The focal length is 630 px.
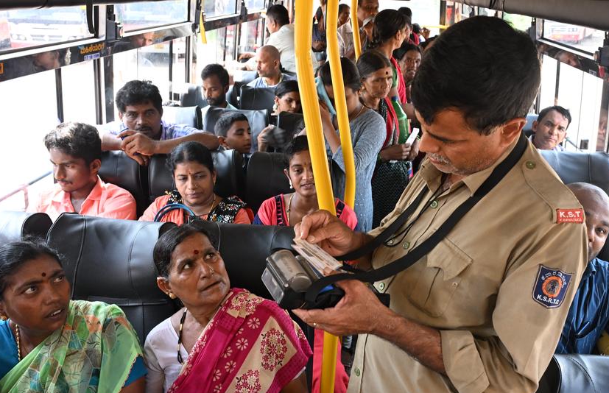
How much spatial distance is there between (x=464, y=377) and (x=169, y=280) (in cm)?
136

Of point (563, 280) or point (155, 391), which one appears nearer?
point (563, 280)

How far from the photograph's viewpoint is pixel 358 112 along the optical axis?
3.76m

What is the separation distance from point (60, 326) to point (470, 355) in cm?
154

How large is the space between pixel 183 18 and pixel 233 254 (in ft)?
14.9

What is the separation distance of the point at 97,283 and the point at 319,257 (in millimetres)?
1799

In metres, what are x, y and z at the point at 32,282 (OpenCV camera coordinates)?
(-0.93, 0.30, 2.25)

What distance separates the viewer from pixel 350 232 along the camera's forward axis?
5.36ft

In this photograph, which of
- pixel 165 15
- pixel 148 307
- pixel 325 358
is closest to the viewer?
pixel 325 358

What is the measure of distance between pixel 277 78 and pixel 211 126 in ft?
4.44

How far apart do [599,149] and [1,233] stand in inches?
174

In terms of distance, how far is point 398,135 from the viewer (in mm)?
4603

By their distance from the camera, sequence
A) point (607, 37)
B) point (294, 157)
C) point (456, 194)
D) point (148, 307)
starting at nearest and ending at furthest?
point (456, 194)
point (148, 307)
point (294, 157)
point (607, 37)

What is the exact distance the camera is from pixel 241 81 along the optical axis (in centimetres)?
822

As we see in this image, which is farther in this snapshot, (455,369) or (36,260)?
(36,260)

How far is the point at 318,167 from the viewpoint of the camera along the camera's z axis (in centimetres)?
173

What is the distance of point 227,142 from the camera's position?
4.95 metres

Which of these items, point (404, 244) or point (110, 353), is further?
point (110, 353)

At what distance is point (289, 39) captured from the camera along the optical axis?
7.18 metres

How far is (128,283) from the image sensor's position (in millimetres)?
2818

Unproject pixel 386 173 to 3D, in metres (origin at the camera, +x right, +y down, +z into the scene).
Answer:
(0.59, -0.16, 4.44)

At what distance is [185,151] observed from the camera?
3564 millimetres

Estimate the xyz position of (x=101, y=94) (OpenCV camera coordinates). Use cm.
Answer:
(-169, -85, 543)
